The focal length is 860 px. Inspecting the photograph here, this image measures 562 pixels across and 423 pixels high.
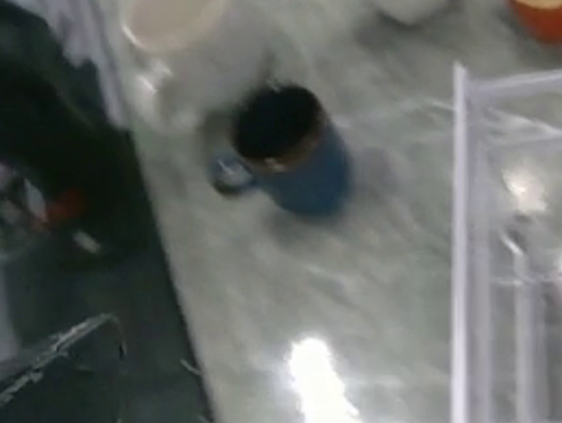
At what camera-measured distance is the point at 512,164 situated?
55.8cm

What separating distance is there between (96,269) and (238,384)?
0.503 ft

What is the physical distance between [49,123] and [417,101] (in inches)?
10.08

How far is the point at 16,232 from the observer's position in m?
0.694

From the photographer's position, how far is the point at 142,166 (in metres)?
0.682

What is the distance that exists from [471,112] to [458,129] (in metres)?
0.053

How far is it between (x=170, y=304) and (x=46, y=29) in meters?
0.210

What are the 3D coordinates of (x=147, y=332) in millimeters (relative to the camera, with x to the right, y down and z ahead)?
(-91, 84, 604)

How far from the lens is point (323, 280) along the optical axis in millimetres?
574

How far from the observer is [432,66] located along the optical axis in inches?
24.41

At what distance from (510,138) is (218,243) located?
0.714 ft

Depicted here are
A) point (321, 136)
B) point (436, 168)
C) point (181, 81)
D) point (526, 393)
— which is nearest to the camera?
point (526, 393)

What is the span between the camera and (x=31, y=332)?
2.120 feet

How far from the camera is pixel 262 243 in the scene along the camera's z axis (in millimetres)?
606

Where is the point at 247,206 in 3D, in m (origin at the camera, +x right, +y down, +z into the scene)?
(-0.023, -0.003, 0.625)

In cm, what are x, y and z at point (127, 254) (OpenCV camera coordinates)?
(-11.0, 3.2, 64.4)

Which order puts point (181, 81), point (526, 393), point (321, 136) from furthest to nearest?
point (181, 81) → point (321, 136) → point (526, 393)

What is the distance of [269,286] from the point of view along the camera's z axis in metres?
0.587

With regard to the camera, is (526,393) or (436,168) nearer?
(526,393)

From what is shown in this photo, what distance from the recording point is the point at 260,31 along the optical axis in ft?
2.130

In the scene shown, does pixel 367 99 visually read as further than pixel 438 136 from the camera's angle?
Yes

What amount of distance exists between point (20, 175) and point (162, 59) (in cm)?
14.2
